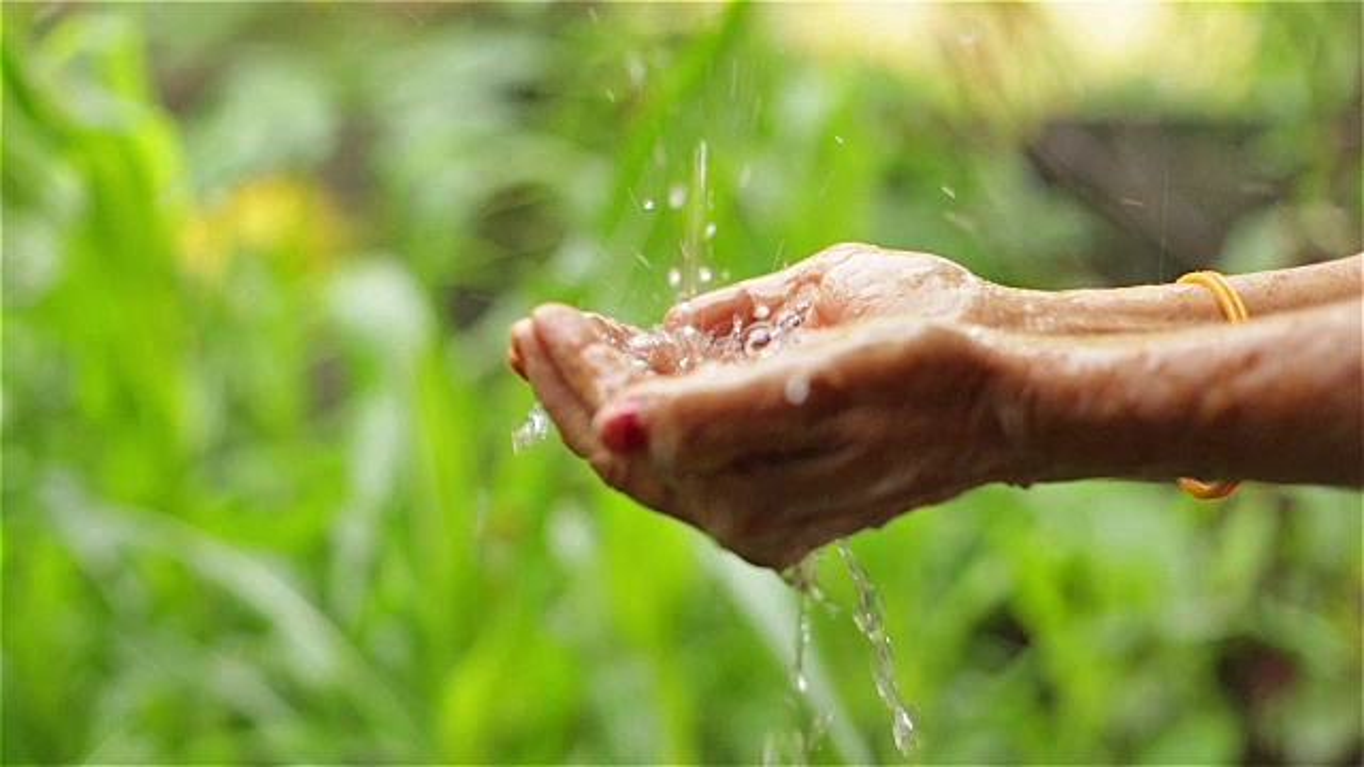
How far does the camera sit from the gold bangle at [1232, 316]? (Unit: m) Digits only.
0.819

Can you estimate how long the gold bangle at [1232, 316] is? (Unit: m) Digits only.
0.067

